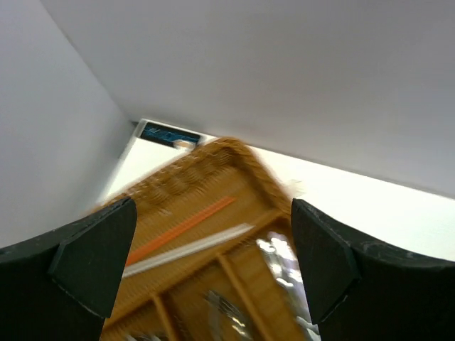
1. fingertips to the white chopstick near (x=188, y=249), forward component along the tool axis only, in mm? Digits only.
71
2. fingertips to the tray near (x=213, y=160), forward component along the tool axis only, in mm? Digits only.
178
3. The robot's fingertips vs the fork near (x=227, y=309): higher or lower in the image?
higher
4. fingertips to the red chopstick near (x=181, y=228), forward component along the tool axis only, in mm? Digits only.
99
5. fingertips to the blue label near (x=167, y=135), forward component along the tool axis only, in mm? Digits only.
252
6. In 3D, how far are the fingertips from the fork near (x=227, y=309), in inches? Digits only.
9.0
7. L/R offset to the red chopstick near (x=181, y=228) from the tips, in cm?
left by 5.0
